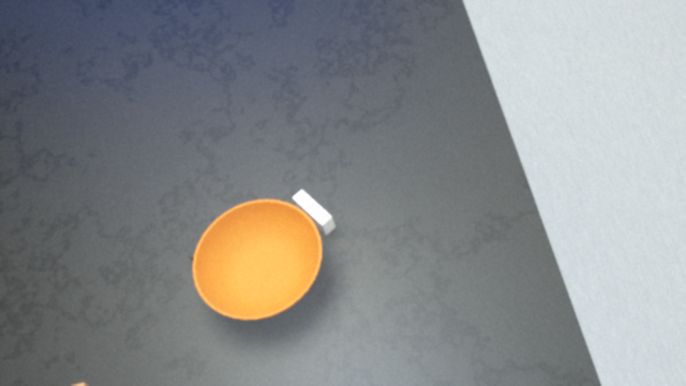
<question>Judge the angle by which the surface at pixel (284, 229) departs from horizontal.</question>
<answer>43°.</answer>
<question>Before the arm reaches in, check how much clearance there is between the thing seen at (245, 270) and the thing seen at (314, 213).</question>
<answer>0.016 meters.</answer>
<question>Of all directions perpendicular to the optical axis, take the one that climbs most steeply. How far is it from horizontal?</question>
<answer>33°.</answer>
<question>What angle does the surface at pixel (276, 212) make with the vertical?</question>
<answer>28°.</answer>
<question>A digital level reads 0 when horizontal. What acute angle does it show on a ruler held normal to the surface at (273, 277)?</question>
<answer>90°.</answer>
